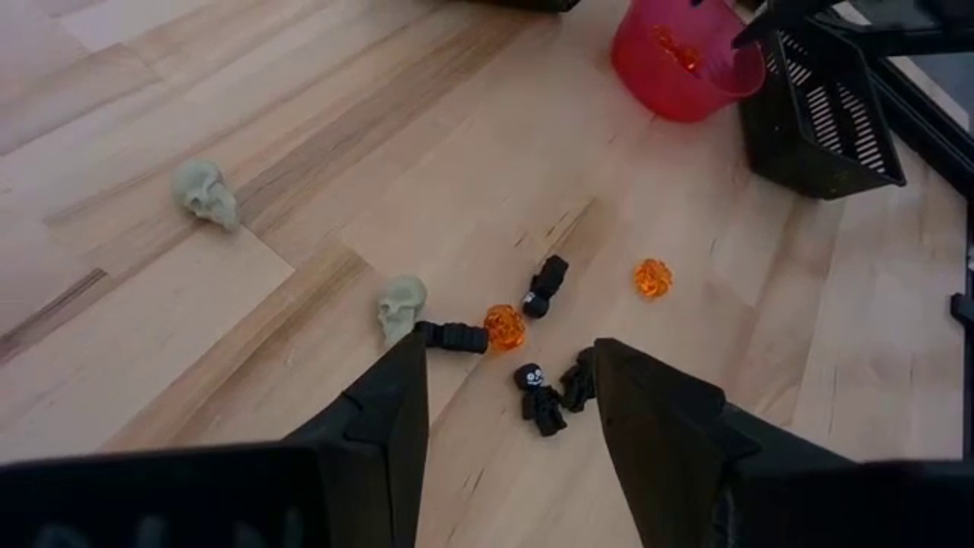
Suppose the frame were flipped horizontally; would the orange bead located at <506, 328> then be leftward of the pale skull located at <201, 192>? yes
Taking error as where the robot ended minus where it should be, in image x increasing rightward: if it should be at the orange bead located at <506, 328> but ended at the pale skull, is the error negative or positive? negative
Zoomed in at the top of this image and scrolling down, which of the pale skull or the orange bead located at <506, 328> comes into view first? the pale skull
